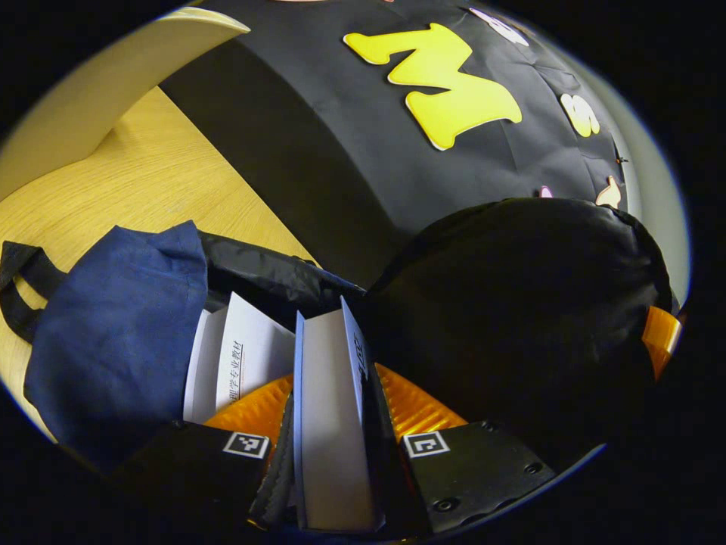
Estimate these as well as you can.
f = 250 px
Determine whether the book @ (x=328, y=424) or point (x=328, y=134) is closer to the camera.
Closer: the book @ (x=328, y=424)

the depth at point (x=499, y=165)? Roughly is fine.
That's 0.43 metres.

Order point (x=374, y=409) and point (x=240, y=339) by distance to the camera: which is closest?
Point (x=374, y=409) is the nearer one.

how far away is point (x=284, y=396) from the camera in this shot
Roughly is fine.
0.10 metres, roughly.

depth of point (x=242, y=306)
Roughly is fine.
Its depth is about 0.15 metres.

Distance of the book @ (x=328, y=424) relative to point (x=499, y=165)? Roughly is fine.
~0.59 metres

Where along the depth axis is point (x=389, y=228), counting from the camera? Roughly is fine.
I'd estimate 0.49 metres.

Next, the distance between point (x=328, y=134) and point (x=284, y=396). Roughly is fine.
approx 0.42 metres

